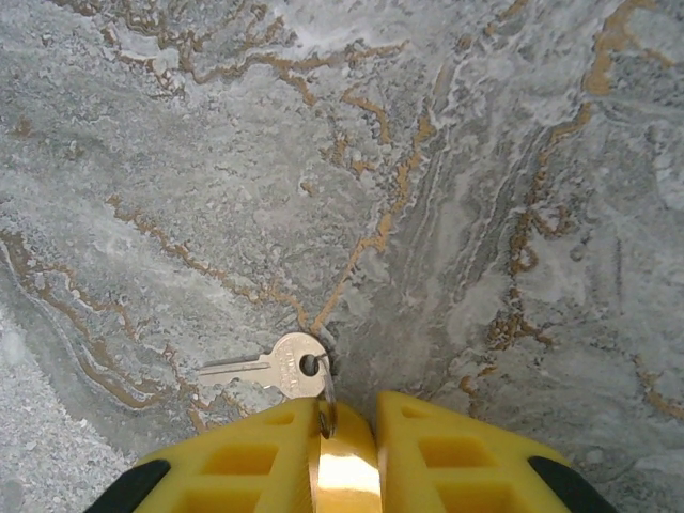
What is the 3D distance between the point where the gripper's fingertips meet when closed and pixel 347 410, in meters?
0.004

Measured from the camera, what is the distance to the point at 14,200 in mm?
138

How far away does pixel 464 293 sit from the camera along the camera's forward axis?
0.087 m

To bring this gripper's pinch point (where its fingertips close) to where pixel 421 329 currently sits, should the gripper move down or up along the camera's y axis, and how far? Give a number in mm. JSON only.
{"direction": "up", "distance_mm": 20}

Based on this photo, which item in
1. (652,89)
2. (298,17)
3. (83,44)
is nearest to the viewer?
(652,89)

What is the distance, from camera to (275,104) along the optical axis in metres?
0.100

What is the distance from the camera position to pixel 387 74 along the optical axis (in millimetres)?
90

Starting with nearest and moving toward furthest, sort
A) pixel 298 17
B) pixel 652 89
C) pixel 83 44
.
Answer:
pixel 652 89
pixel 298 17
pixel 83 44

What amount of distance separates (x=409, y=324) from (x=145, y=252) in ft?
0.253

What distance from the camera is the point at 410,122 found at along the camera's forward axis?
8.9cm

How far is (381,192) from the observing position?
92 millimetres

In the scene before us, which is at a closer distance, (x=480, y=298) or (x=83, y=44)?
(x=480, y=298)

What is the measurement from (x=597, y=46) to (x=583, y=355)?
5.7 centimetres

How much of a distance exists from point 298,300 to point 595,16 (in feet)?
0.271

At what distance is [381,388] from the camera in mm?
95

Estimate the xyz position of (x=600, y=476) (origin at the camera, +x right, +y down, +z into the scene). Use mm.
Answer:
(50, 42, 80)

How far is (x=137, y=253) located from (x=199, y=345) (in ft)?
0.107

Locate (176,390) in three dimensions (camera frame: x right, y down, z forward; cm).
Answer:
(-4.7, 3.8, 11.7)

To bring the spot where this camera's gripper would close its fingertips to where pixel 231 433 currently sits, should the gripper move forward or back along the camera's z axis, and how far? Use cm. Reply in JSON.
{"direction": "back", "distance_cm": 2.0}

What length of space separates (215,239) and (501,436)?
0.262ft

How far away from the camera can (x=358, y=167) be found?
93mm

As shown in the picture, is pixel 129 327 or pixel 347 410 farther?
pixel 129 327

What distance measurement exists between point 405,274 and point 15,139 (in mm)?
136

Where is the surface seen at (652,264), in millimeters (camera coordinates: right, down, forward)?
(56, 1, 74)

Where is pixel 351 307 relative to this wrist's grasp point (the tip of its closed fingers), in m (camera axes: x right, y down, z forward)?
(0.001, -0.024, 0.003)

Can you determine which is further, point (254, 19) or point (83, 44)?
point (83, 44)

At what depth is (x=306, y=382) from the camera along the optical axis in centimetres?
10.2
